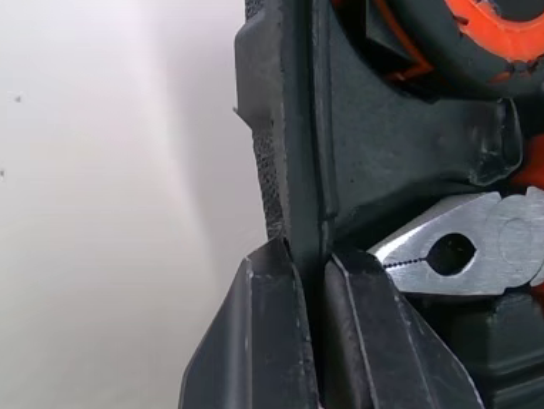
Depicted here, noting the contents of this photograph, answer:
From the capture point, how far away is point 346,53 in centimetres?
9.5

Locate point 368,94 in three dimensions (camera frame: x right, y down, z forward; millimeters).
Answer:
(17, -19, 99)

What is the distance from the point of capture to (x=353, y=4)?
91 mm

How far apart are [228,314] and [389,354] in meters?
0.021

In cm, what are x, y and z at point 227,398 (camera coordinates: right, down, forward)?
(-0.5, 2.1, 6.1)

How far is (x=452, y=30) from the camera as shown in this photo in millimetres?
92

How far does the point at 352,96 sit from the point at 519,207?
40 mm

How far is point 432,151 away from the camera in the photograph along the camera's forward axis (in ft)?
0.346

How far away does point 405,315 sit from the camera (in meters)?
0.073

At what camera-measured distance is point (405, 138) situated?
103mm

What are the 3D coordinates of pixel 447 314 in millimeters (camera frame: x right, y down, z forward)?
(34, 21, 108)

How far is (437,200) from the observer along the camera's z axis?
108mm

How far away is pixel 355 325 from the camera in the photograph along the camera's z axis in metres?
0.071

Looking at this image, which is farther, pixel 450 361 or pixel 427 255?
pixel 427 255

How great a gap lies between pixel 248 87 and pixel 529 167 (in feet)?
0.194

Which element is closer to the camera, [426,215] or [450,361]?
[450,361]

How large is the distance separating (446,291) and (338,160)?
3.2 centimetres

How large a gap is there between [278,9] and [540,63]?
0.164 ft

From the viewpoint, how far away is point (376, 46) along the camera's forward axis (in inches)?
3.67
